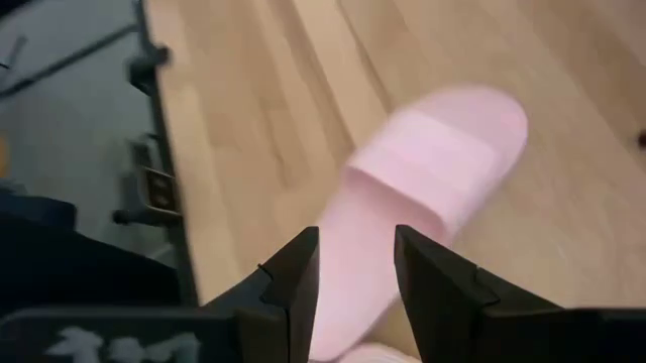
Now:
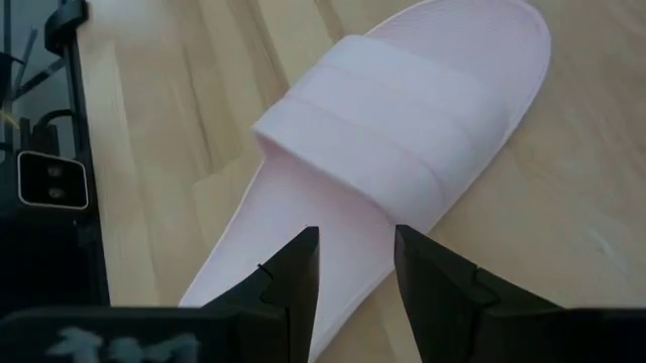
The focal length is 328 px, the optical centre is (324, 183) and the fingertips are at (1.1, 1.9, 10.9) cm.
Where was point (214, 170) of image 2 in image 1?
[289, 188]
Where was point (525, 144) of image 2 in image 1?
[513, 184]
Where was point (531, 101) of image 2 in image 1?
[518, 158]
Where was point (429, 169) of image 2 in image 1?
[458, 195]
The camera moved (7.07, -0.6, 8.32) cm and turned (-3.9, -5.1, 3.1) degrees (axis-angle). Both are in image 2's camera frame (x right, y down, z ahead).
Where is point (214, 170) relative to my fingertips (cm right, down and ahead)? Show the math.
Same point in image 1: (289, 188)
Lens distortion: small
Corrected for the turn = (289, 188) rotated by (3.9, 5.1, -3.1) degrees = (318, 167)
Shift in x = 318 - 214 = 104 px
Pixels from centre = 318 - 324 = -6 px
Depth = (focal length * move right - pixels from centre * move ahead) / shift = (328 * 7.07 - (-6) * 8.32) / 104 = (2318.96 - (-49.92)) / 104 = 2368.88 / 104 = 22.8 cm
Right of the camera = (x - centre x) * depth / focal length = (214 - 324) * 22.8 / 328 = -7.6 cm
Down from the camera = (y - centre y) * depth / focal length = (170 - 183) * 22.8 / 328 = -0.9 cm
From the fingertips = (right, down, depth) - fingertips = (-7.6, -0.9, 22.8) - (1.1, 1.9, 10.9) = (-8.7, -2.8, 11.9) cm
Would the fingertips close on that exact spot? no
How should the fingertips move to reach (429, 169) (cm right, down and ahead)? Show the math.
Same point in image 1: (458, 195)
Lens distortion: small
Corrected for the turn = (458, 195) rotated by (3.9, 5.1, -3.1) degrees = (493, 164)
Shift in x = 493 - 429 = 64 px
Pixels from centre = 493 - 324 = 169 px
Depth = (focal length * move right - pixels from centre * move ahead) / shift = (328 * 7.07 - 169 * 8.32) / 64 = (2318.96 - 1406.08) / 64 = 912.88 / 64 = 14.3 cm
Right of the camera = (x - centre x) * depth / focal length = (429 - 324) * 14.3 / 328 = 4.6 cm
Down from the camera = (y - centre y) * depth / focal length = (169 - 183) * 14.3 / 328 = -0.6 cm
From the fingertips = (right, down, depth) - fingertips = (4.6, -0.6, 14.3) - (1.1, 1.9, 10.9) = (3.5, -2.5, 3.4) cm
Would the fingertips close on that exact spot? no
